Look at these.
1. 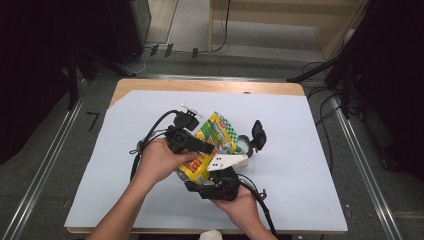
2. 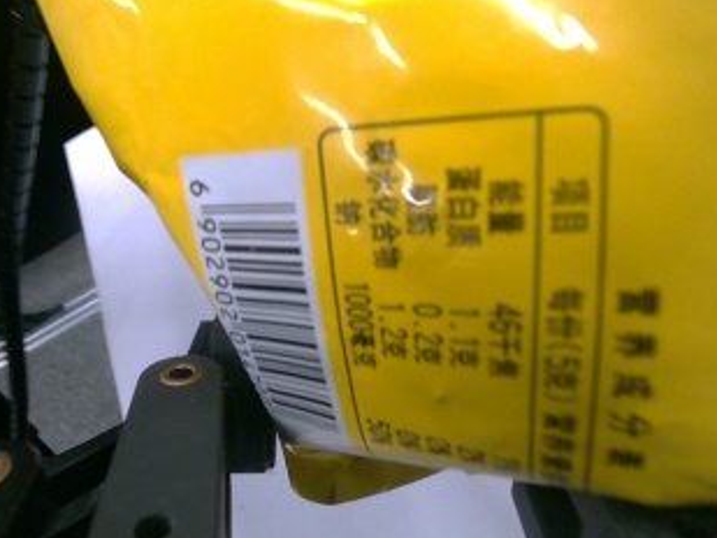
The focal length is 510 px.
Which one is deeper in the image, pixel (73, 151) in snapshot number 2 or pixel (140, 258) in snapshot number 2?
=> Pixel (73, 151) in snapshot number 2
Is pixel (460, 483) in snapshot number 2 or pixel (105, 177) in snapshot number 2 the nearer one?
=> Pixel (460, 483) in snapshot number 2
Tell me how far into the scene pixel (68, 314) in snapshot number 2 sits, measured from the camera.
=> 119.9 cm
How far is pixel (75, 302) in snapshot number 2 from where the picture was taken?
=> 121.4 cm
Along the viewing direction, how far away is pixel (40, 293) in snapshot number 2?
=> 121.9 cm
